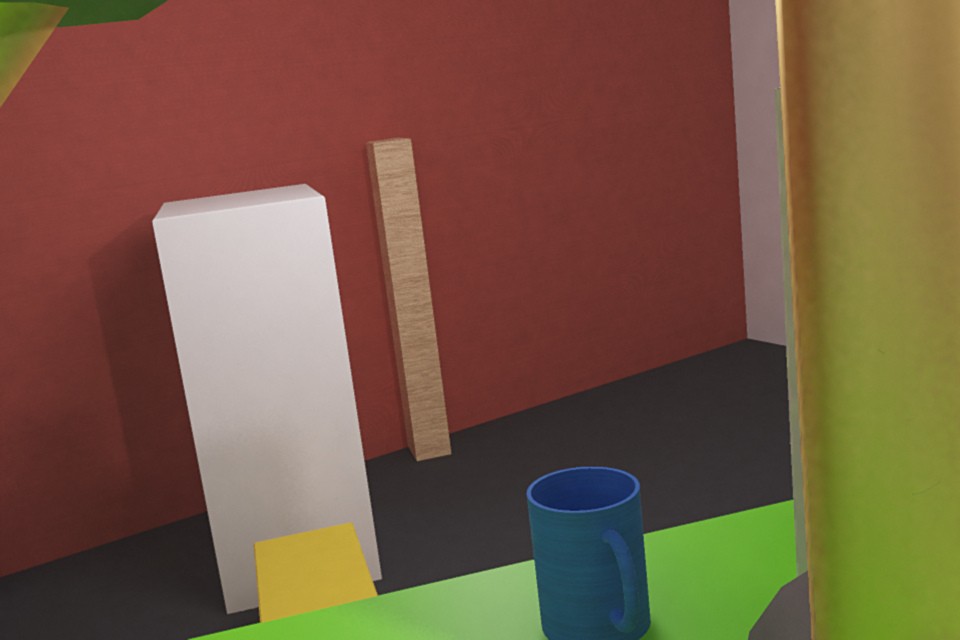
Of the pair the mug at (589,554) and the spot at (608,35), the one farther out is the spot at (608,35).
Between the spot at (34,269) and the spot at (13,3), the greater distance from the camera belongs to the spot at (34,269).
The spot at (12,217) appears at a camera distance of three hundred ten centimetres.
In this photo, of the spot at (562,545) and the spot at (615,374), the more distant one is the spot at (615,374).
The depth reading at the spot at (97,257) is three hundred twenty-five centimetres.
